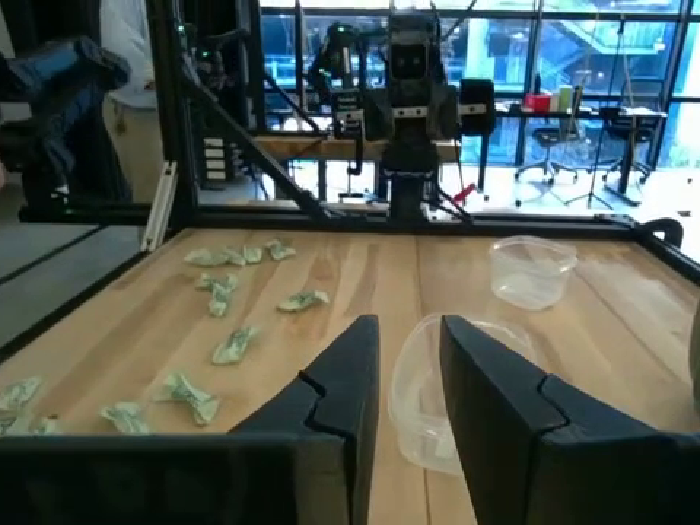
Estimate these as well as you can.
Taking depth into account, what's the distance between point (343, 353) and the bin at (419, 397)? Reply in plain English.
roughly 31.1 cm

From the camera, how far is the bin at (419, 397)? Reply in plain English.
Somewhere near 37.6 cm.

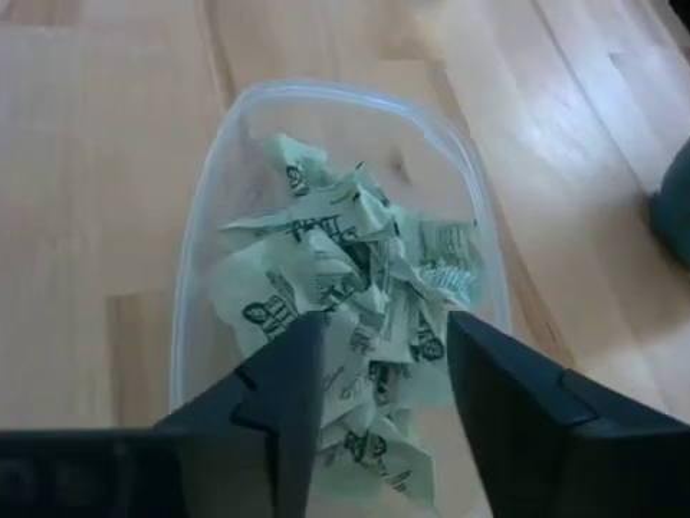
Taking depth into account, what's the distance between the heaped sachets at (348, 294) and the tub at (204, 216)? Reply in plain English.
roughly 7.5 cm

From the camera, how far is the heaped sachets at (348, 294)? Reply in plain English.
Somewhere near 14.3 cm.

